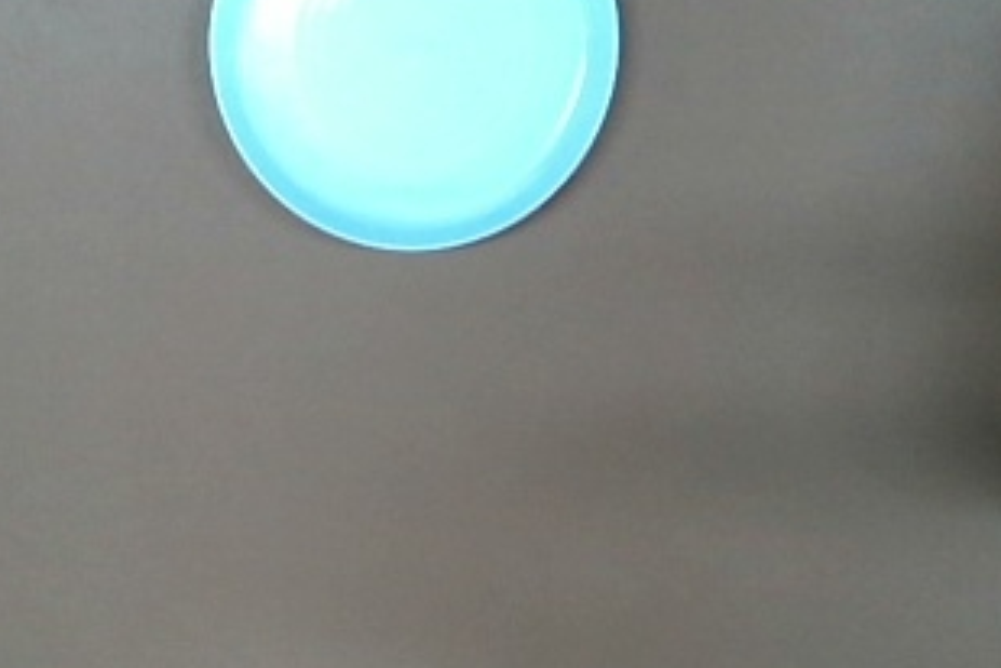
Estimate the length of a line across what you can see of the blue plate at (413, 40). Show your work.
Physical span ≈ 18.3 cm
Opposite edges: (212, 40), (617, 40)
Span in the image = 617 - 212 = 405 px
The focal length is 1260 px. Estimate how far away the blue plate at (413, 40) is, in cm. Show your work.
Depth = focal length · physical span / span in the image = 1260 · 18.3 / 405 = 56.9 cm
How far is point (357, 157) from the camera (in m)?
0.586
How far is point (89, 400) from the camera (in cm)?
62.4
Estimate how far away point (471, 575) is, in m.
0.628
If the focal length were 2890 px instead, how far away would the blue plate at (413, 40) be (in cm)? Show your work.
Depth = focal length · physical span / span in the image = 2890 · 18.3 / 405 = 130.6 cm
